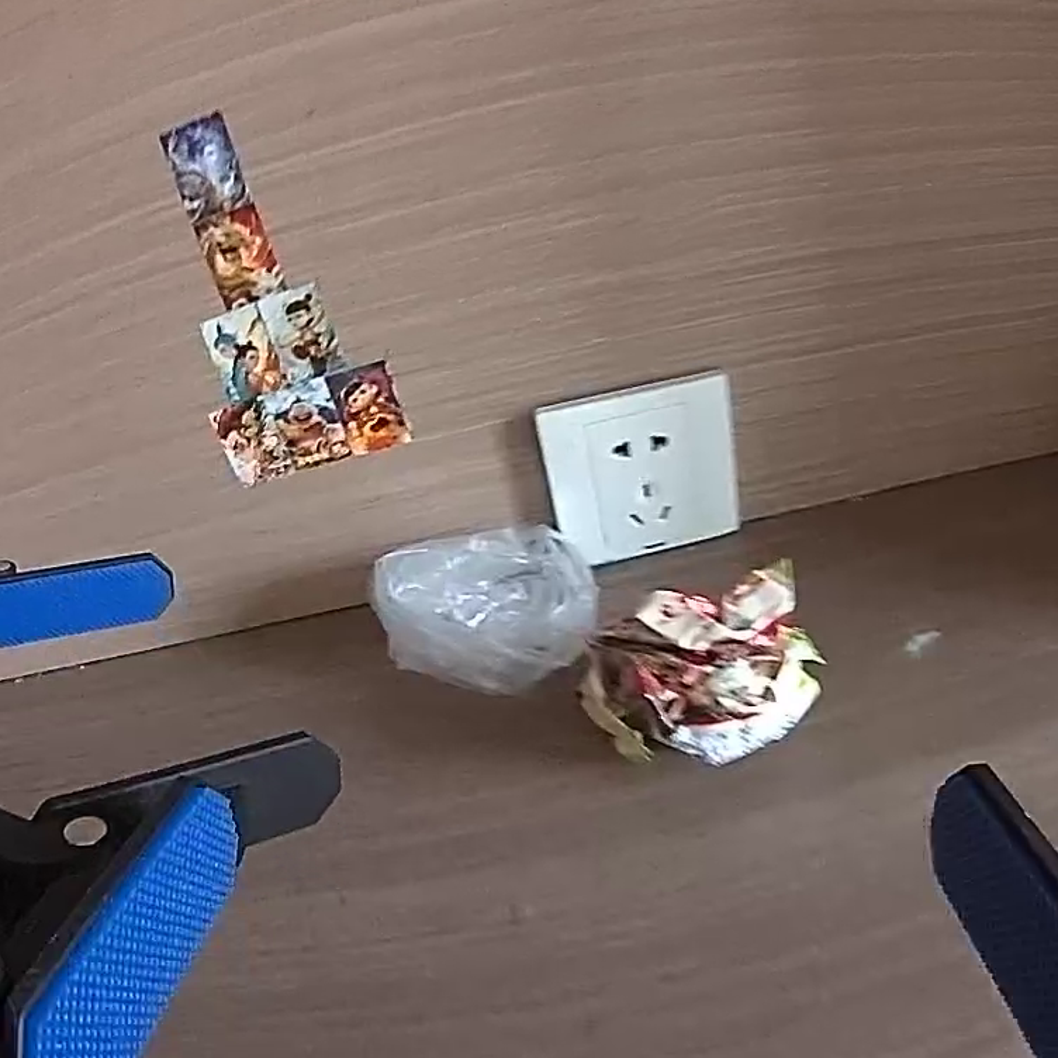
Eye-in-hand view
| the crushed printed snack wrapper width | 82mm |
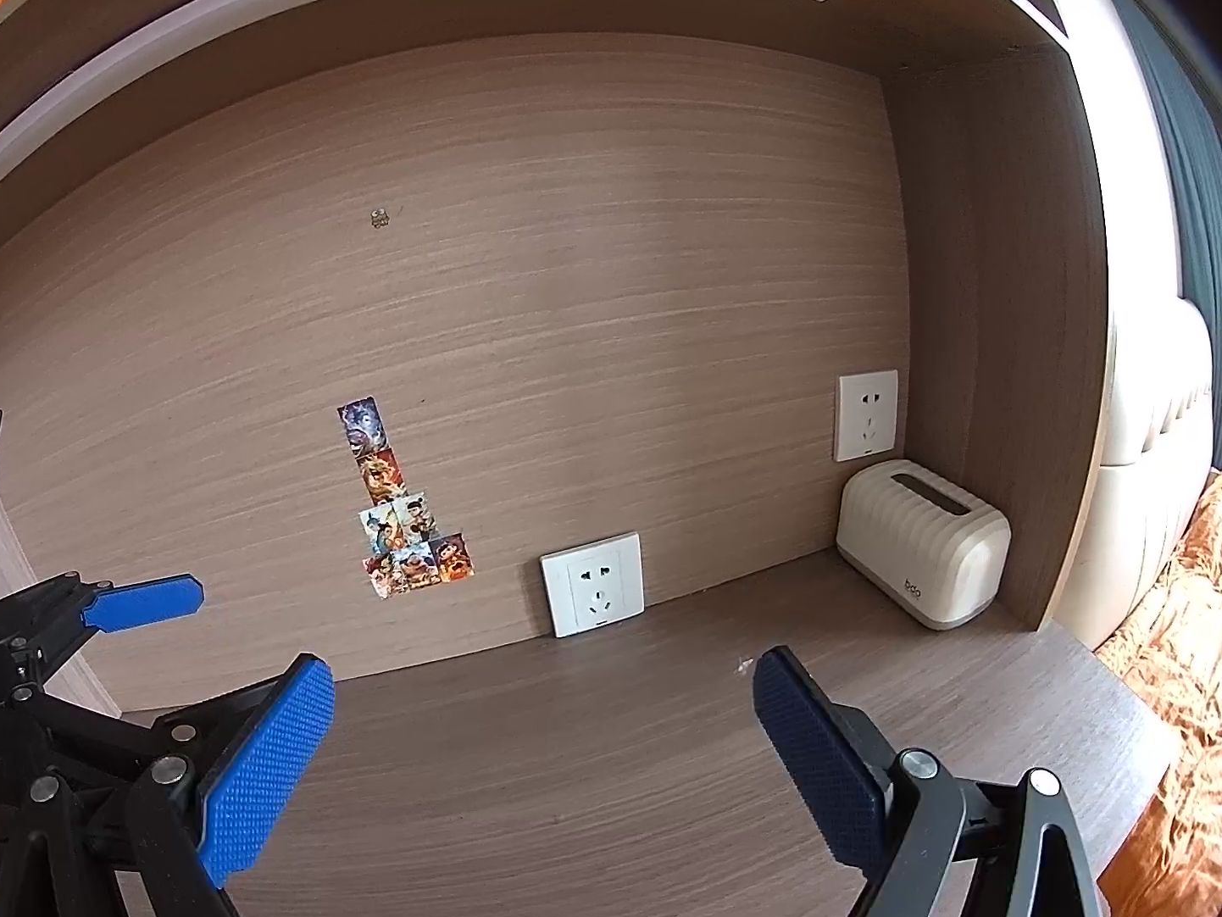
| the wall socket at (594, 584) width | 84mm |
